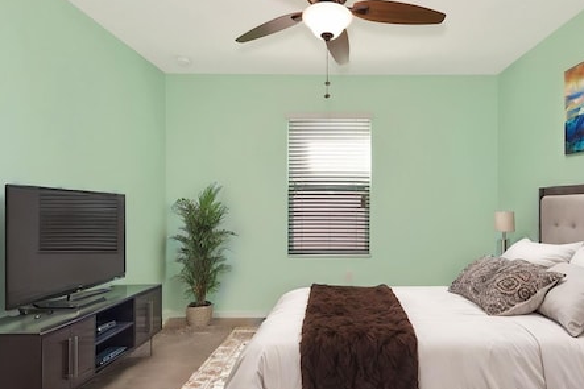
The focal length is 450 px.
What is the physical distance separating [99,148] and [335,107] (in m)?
2.45

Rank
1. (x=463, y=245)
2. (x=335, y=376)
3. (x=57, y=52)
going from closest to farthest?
(x=335, y=376) → (x=57, y=52) → (x=463, y=245)

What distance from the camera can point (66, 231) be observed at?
293 cm

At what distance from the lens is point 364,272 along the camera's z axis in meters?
4.92

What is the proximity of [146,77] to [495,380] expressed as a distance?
411 cm

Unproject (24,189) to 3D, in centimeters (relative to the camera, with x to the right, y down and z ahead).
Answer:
(-147, -2, 259)

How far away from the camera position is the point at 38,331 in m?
2.27

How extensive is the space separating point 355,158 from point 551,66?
6.84ft

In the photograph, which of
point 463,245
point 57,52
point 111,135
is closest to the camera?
point 57,52

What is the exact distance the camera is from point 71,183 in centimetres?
337

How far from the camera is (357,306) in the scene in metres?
2.77

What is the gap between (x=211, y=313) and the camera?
4.81 meters

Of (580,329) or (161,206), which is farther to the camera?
(161,206)

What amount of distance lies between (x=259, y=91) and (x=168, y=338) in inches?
108

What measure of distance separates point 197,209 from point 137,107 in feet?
3.70

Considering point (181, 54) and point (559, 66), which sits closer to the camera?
point (559, 66)

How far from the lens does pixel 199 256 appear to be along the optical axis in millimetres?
4689

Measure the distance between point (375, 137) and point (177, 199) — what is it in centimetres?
230

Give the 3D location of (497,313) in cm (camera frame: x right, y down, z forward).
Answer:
(122, 70, 253)

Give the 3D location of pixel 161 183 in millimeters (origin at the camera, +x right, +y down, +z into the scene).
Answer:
(-1400, -102, 4981)

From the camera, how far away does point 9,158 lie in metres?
2.76

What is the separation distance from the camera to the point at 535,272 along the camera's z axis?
8.53ft

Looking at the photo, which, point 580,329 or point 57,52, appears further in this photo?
point 57,52
